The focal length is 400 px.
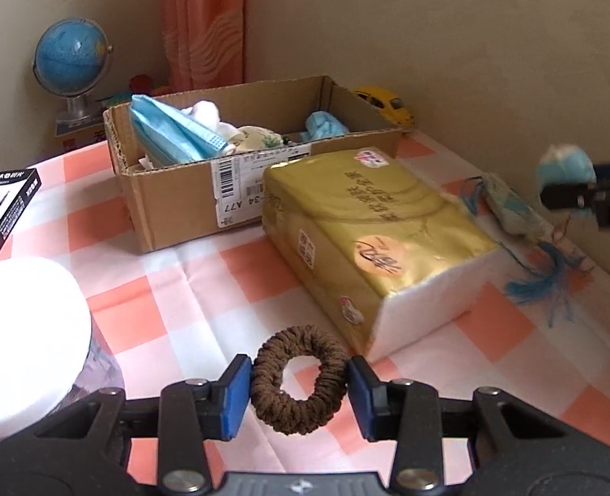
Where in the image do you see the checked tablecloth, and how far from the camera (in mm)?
(177, 295), 253 mm

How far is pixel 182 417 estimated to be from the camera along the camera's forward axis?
0.08 metres

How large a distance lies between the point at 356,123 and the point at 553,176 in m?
0.20

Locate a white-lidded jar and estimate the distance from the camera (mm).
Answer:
[1, 339], 138 mm

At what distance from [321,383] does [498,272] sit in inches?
8.45

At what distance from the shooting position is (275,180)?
0.845ft

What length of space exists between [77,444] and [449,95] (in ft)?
1.57

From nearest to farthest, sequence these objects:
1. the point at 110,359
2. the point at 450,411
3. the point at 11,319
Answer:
the point at 450,411 < the point at 11,319 < the point at 110,359

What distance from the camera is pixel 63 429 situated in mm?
73

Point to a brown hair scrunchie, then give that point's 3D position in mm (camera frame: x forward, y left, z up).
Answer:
[294,419], at (132, 4, -60)

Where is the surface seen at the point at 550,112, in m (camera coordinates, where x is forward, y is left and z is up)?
(0.323, -0.242, 0.137)

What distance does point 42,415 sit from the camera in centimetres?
12.4

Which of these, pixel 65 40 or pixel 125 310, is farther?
pixel 65 40

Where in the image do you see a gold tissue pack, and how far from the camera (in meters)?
[359,210], 0.231 meters

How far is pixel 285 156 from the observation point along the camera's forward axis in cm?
28.0

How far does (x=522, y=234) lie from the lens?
331mm

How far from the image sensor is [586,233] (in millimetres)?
323

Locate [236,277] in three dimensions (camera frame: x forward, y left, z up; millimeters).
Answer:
(269, 47, -20)

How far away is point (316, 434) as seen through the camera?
7.39 inches

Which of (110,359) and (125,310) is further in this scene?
(125,310)

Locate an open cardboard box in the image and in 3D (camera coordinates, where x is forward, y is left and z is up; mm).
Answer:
(177,200), at (259, 86, 33)

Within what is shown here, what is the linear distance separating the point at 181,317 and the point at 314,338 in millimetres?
122
